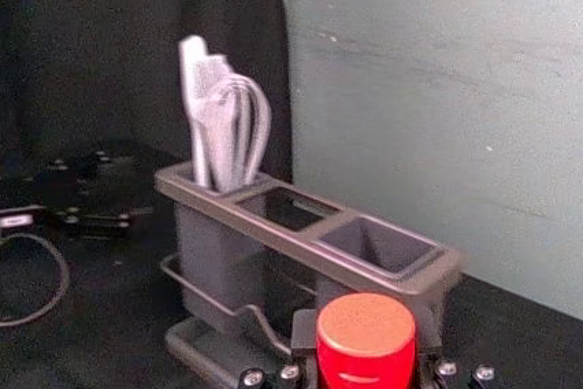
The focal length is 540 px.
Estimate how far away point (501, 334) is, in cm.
49.5
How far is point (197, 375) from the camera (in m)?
0.435
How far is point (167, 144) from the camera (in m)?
1.010
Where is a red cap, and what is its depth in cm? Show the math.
Position in the image: (364, 340)
Opposite edges: (318, 354), (413, 354)
Apparent size = 413 - 318 = 95 px
Physical size ≈ 2.3 cm
Depth = focal length * physical size / apparent size = 540 * 2.3 / 95 = 13.1 cm
